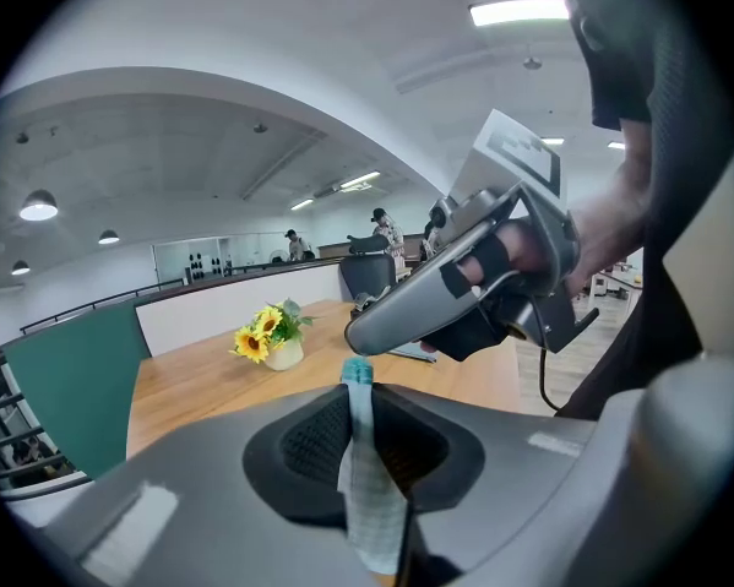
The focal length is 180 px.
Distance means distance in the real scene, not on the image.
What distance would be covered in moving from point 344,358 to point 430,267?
0.468 m

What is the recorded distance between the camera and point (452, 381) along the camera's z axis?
15.07 inches

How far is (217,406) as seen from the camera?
11.96 inches

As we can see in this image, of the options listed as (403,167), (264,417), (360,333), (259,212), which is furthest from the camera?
(259,212)

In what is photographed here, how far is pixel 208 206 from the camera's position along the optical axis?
152.75 inches

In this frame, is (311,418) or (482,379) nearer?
(311,418)

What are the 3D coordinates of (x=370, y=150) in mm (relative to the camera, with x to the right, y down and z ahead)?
(54, -1764, 1935)

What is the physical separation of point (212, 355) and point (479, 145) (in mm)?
781

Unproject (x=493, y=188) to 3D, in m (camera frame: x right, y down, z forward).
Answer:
(0.076, -0.063, 0.090)

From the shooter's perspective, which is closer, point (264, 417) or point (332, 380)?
point (264, 417)

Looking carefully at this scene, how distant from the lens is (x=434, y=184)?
10.828 feet

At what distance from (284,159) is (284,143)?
0.595m

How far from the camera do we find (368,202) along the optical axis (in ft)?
16.928

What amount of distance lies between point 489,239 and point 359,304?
1.564 feet

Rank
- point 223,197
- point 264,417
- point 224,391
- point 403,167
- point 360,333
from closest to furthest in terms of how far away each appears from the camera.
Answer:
point 264,417 → point 360,333 → point 224,391 → point 403,167 → point 223,197

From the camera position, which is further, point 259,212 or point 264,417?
point 259,212

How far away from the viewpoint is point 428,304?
0.309ft

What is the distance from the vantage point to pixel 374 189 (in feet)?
16.546

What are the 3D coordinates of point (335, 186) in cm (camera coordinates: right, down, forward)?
(-90.4, -307.6, 483.6)

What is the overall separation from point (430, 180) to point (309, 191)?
378.9 cm

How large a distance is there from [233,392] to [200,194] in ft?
20.071

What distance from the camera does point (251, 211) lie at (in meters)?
4.934

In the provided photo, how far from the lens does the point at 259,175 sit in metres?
3.770
